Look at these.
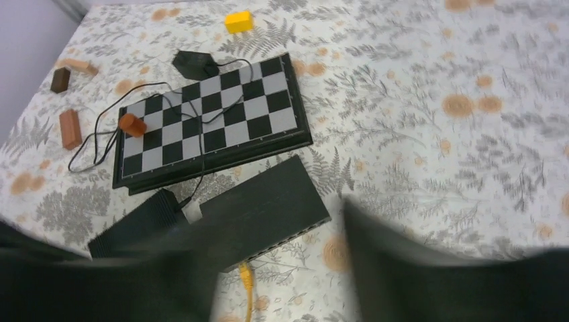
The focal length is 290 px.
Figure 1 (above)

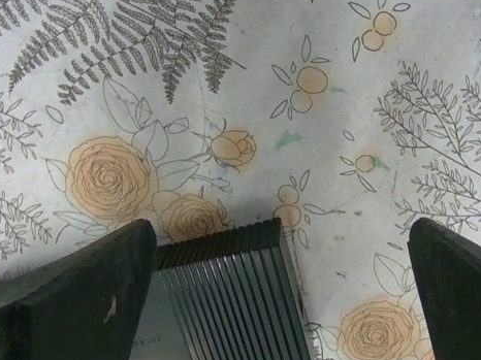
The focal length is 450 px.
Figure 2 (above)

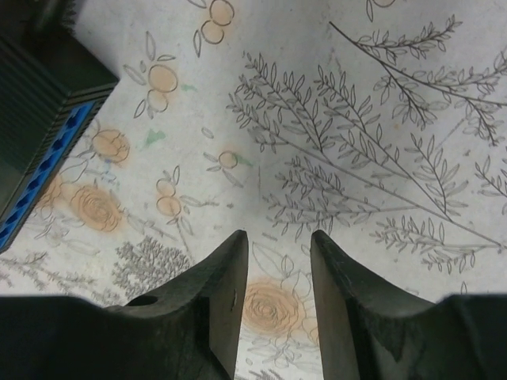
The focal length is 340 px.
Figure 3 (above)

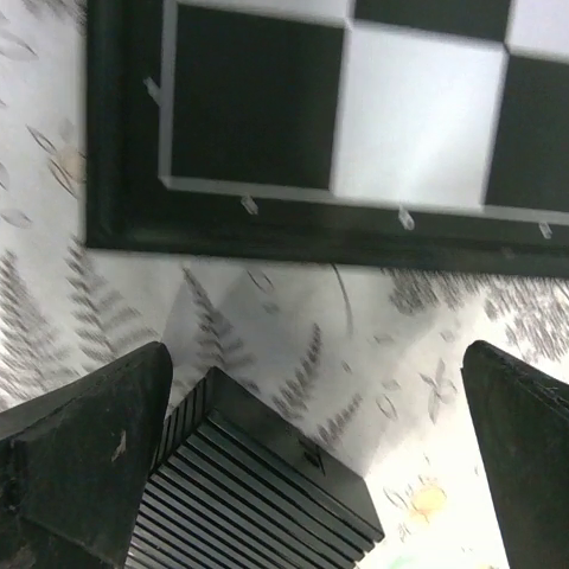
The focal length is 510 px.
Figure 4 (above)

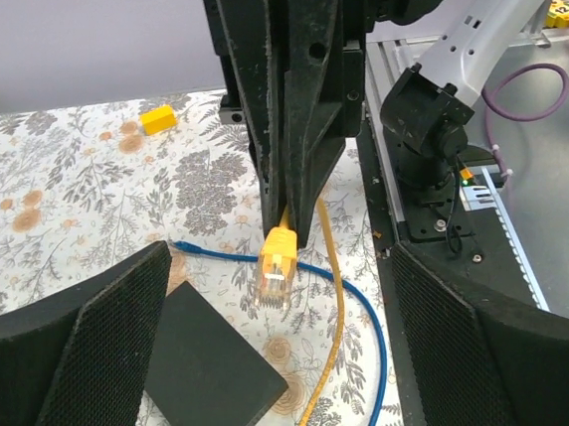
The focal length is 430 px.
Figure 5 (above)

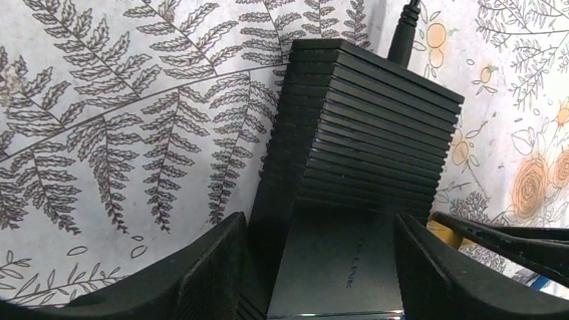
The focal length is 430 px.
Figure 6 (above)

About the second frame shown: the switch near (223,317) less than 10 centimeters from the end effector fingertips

yes

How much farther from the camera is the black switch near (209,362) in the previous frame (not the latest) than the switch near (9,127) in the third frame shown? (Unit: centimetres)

28.5

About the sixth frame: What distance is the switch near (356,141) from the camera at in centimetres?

14.2

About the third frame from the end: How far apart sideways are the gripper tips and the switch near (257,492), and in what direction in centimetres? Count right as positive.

-1.5

